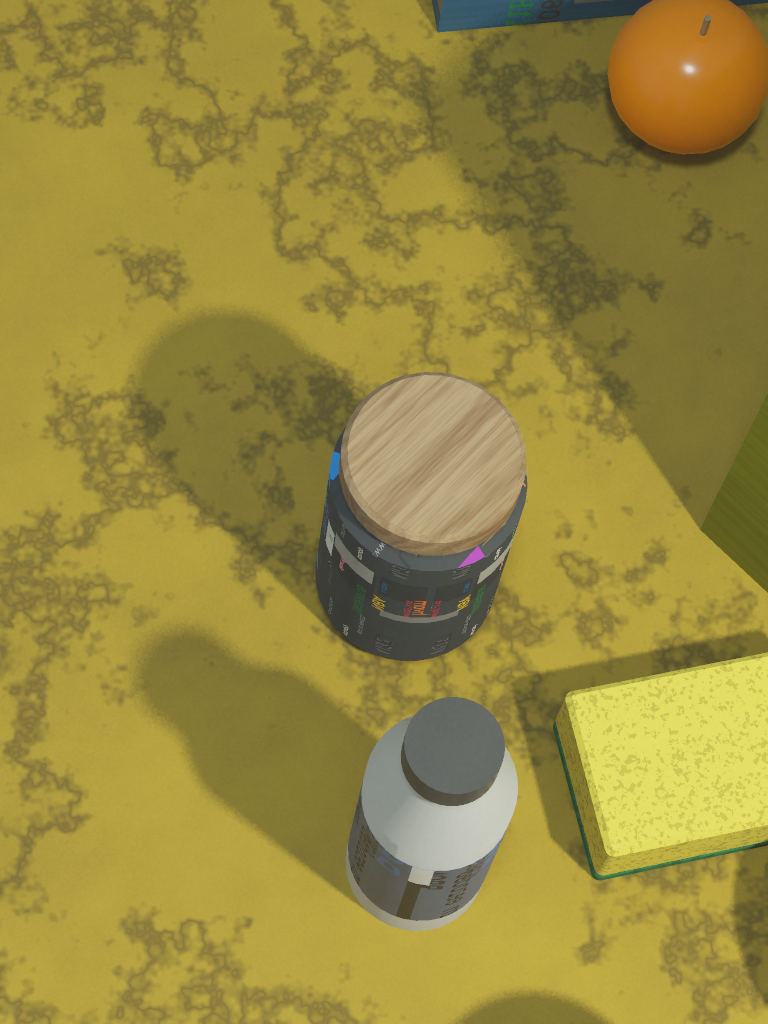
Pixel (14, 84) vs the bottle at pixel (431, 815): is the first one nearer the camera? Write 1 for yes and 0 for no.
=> 0
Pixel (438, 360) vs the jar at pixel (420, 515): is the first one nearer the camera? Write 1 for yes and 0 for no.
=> 0
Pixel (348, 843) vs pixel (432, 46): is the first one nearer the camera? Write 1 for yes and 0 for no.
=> 1
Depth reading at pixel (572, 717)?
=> 91.3 cm
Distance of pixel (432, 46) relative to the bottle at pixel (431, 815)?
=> 35.8 cm
